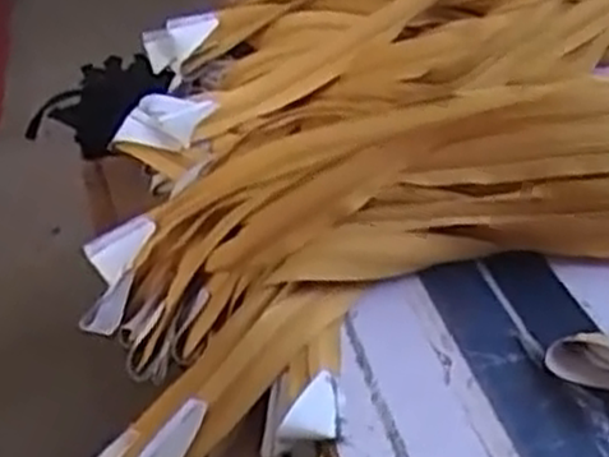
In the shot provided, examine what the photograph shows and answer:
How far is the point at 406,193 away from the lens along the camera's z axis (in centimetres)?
63.9

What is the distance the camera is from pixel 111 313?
720mm

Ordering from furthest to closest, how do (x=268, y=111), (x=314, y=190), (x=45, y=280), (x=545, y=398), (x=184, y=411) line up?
(x=45, y=280) → (x=268, y=111) → (x=314, y=190) → (x=184, y=411) → (x=545, y=398)

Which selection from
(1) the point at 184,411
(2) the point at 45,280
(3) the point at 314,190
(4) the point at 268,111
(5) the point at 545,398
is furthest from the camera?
(2) the point at 45,280

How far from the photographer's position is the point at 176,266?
73.0 cm

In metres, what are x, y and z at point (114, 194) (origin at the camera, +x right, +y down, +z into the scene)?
(-0.286, -0.054, 1.517)

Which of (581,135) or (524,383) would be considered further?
(581,135)

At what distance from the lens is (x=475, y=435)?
524mm

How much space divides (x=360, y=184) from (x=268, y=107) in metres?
0.212

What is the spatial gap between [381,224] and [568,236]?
4.89 inches

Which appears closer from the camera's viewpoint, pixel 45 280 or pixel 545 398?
pixel 545 398

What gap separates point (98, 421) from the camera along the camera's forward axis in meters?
1.894

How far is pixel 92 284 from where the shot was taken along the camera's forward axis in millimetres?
2042

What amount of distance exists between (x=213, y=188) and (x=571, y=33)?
0.360 metres

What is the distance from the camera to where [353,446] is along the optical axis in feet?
1.734

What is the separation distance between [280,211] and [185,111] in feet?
0.523

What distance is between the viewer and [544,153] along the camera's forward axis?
24.45 inches

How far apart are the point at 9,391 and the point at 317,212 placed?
1.436m

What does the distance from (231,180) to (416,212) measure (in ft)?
0.534

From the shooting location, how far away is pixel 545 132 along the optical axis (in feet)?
2.038

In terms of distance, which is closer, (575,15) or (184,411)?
(184,411)

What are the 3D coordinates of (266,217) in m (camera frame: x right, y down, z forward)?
(-0.026, -0.008, 0.688)

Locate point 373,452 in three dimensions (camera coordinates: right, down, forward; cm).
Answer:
(3.7, 11.9, 52.4)
